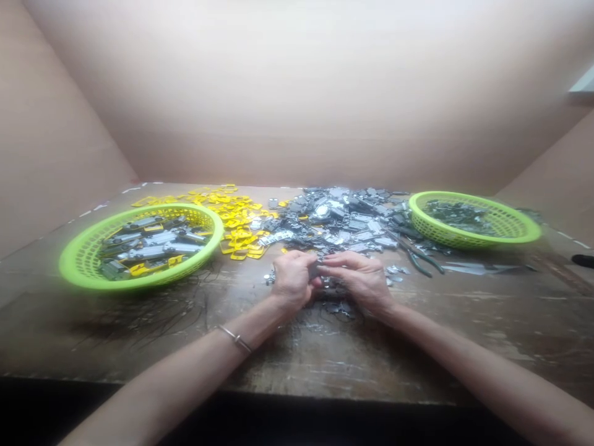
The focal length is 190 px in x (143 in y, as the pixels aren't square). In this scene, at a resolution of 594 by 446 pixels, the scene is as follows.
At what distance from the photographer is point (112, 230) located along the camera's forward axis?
1.123 ft

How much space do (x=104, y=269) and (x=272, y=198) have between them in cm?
41.5

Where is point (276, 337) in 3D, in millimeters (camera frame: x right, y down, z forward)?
(-27, 202, 260)

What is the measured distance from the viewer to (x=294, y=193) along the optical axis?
0.619 metres

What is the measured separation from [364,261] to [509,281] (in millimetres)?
315

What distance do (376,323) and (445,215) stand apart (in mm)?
389

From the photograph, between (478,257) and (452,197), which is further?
(452,197)

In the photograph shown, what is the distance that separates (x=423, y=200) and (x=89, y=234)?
27.85 inches

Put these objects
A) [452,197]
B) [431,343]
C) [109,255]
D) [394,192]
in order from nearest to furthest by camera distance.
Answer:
1. [431,343]
2. [109,255]
3. [452,197]
4. [394,192]

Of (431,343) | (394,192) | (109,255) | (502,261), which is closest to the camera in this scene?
(431,343)

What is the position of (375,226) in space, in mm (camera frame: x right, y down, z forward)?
(173, 11, 437)

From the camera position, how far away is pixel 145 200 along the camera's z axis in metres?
0.542

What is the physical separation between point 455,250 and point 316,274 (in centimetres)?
33.1

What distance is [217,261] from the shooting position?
37.0 centimetres

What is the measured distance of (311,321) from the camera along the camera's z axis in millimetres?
282

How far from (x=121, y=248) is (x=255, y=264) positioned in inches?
8.77

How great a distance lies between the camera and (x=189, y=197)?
1.838 ft

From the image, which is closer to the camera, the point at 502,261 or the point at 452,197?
the point at 502,261

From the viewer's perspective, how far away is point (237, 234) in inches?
16.71

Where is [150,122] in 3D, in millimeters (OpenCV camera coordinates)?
(-407, -371, 521)

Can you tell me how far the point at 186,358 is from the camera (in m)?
0.195

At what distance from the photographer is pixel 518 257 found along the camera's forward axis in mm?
422
